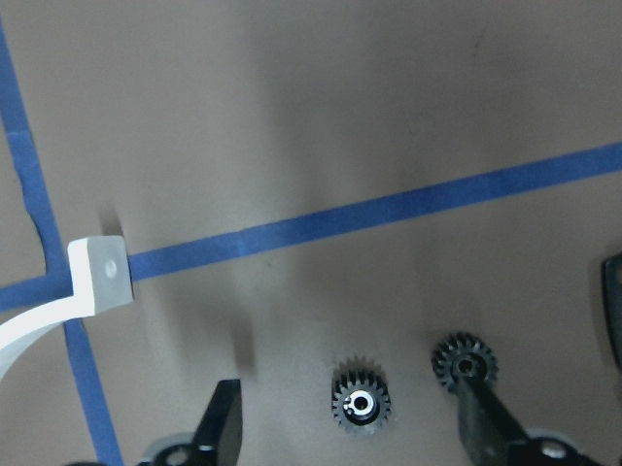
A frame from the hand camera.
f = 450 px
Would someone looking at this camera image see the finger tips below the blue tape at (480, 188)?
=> yes
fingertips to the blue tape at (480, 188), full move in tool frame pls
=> right 0.048 m / up 0.073 m / forward 0.013 m
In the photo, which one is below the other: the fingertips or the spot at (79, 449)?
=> the spot at (79, 449)
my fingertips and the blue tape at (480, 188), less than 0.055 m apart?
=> no
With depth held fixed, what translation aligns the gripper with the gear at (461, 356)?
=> right 0.041 m / up 0.012 m
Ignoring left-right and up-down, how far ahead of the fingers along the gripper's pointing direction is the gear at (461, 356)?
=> 0.006 m
